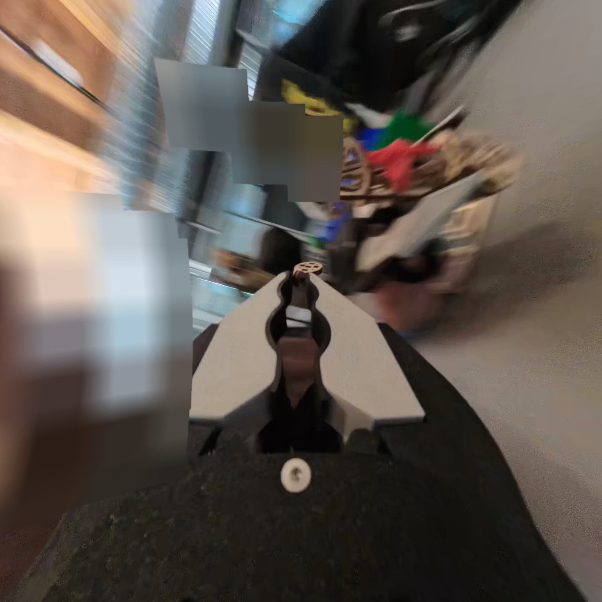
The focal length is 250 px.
**Question:** depth from camera for the spot at (20,75)
Roughly is fine.
**Answer:** Looks like 84 inches.

**Question:** the depth at the spot at (18,176)? Roughly is fine.
**Answer:** Somewhere near 96 inches.

**Question:** checking depth order, the spot at (101,149) or the spot at (349,400) nearer the camera?
**Answer:** I'd say the spot at (349,400).

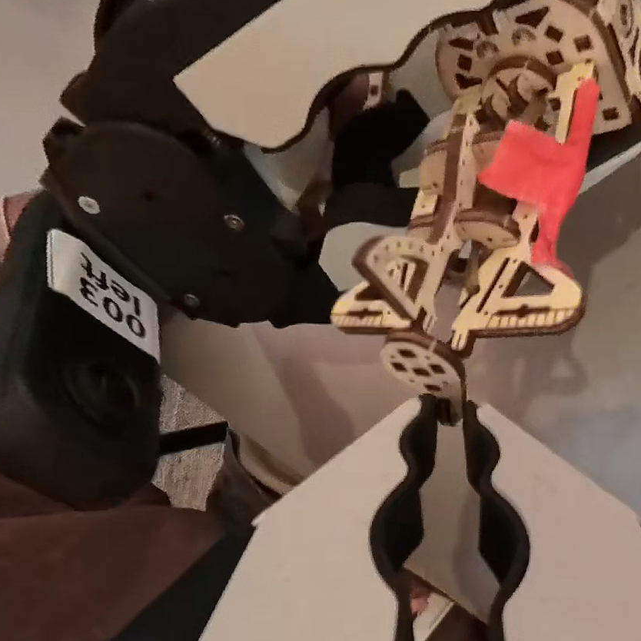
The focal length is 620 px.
**Question:** depth from camera for the spot at (15,95)
Roughly is fine.
**Answer:** Looks like 21 inches.

**Question:** the depth at the spot at (216,132)? Roughly is fine.
**Answer:** Somewhere near 8 inches.

**Question:** checking depth order, the spot at (31,549) or the spot at (529,471) nearer the camera?
**Answer:** I'd say the spot at (529,471).

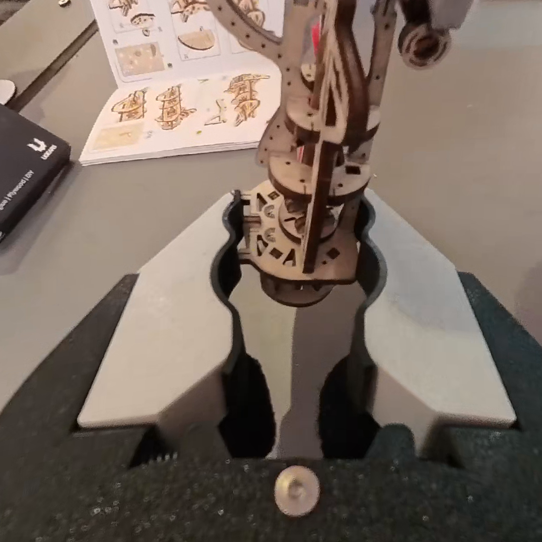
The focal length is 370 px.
**Question:** depth from camera for the spot at (517,198)
Roughly is fine.
**Answer:** Looks like 7 inches.

**Question:** the depth at the spot at (255,497)? Roughly is fine.
**Answer:** Somewhere near 2 inches.

**Question:** checking depth order, the spot at (17,251) or the spot at (470,267) nearer the camera?
**Answer:** I'd say the spot at (470,267).

